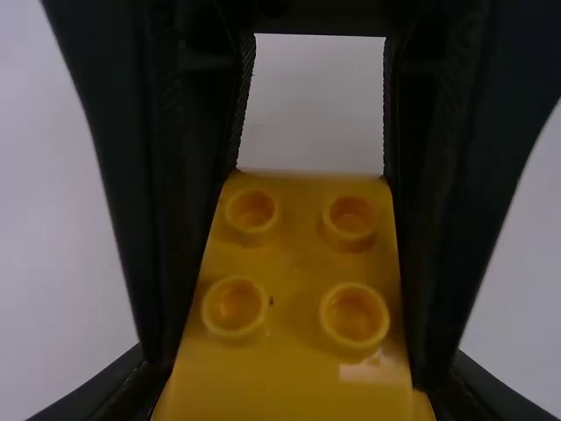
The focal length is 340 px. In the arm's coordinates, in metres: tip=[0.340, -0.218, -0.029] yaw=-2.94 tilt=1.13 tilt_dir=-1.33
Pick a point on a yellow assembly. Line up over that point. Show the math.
Yellow assembly: pixel (299, 271)
Spot straight below the gripper: (289, 338)
Gap right in the picture ≈ 0.006 m
Gap up in the picture ≈ -0.005 m, ignoring height (the point only appears above the landing spot because of the viewpoint)
Picture right, in the arm's axes = (cos(yaw), sin(yaw)) = (cos(-2.94), sin(-2.94)) = (-0.980, -0.200)
Picture up, in the arm's axes = (-sin(yaw), cos(yaw)) = (0.200, -0.980)
Move = gap right × picture right + gap up × picture up = 0.006 × (-0.980, -0.200) + (-0.005) × (0.200, -0.980) = (-0.007, 0.004) m
New position = tip + move = (0.340, -0.218) + (-0.007, 0.004) = (0.333, -0.214) m
Distance to move = √((-0.007)² + 0.004²) = 0.008 m
Lined up before the move (within 0.02 m)? 0.008 < 0.02, so yes
